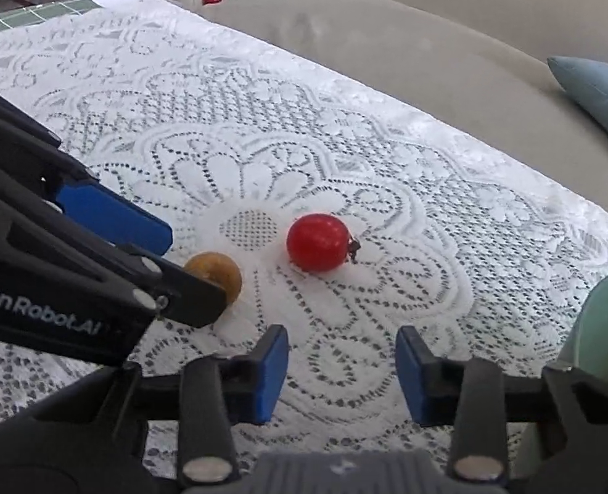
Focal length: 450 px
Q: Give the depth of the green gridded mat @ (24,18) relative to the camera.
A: 46.8 centimetres
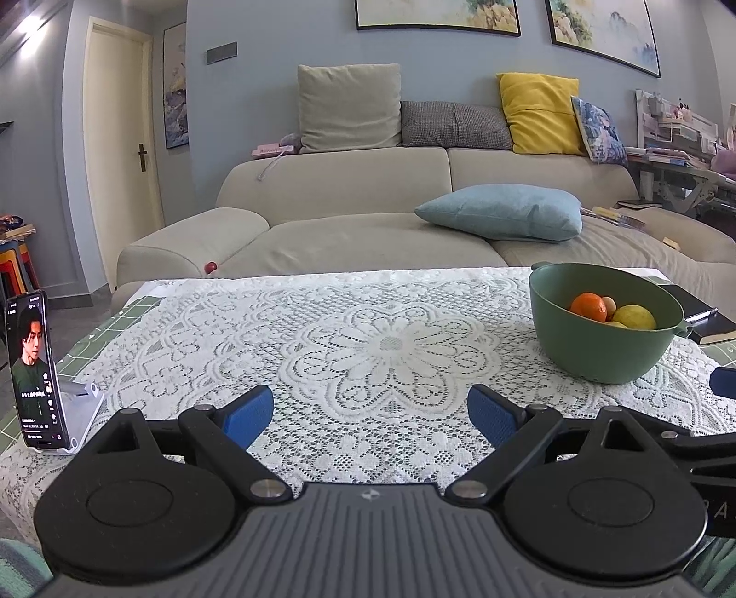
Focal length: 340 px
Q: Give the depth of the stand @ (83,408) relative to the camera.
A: 28.1 centimetres
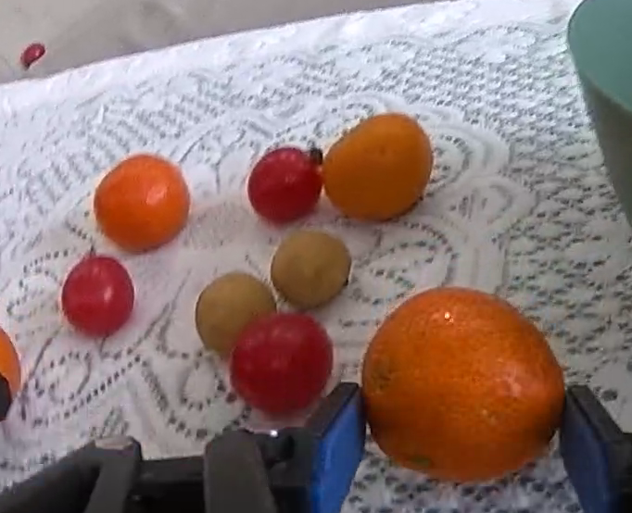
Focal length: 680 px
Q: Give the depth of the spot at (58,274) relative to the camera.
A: 31.8 centimetres
